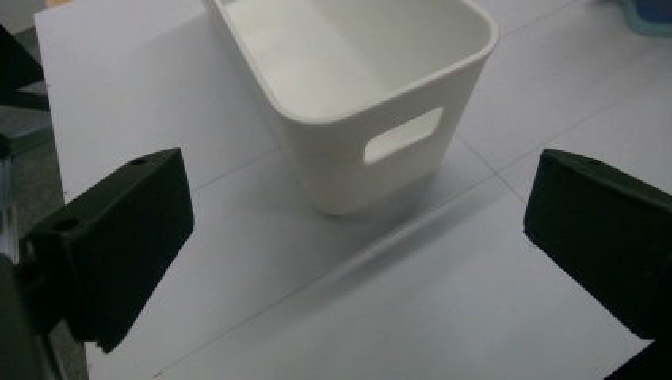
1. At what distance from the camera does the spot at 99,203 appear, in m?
0.065 m
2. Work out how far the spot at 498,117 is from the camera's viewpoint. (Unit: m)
0.233 m
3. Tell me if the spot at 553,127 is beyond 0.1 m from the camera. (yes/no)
yes
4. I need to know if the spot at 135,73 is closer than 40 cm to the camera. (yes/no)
yes
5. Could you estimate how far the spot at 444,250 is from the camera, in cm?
19.1 cm
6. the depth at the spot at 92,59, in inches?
12.0 in
